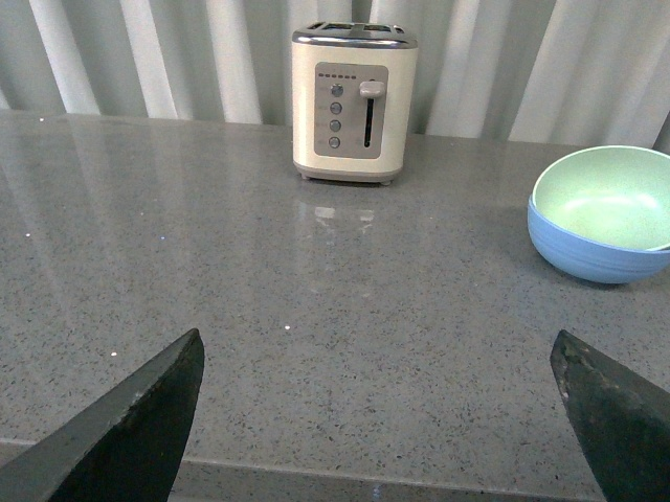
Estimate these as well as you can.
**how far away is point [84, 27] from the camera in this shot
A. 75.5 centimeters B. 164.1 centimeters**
A

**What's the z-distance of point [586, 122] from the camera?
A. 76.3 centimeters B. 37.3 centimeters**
A

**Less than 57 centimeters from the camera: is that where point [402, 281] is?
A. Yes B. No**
A

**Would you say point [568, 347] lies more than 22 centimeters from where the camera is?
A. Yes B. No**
B

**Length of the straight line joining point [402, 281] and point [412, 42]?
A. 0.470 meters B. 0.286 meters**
B

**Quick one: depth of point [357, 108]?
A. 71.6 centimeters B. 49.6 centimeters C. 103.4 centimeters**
B

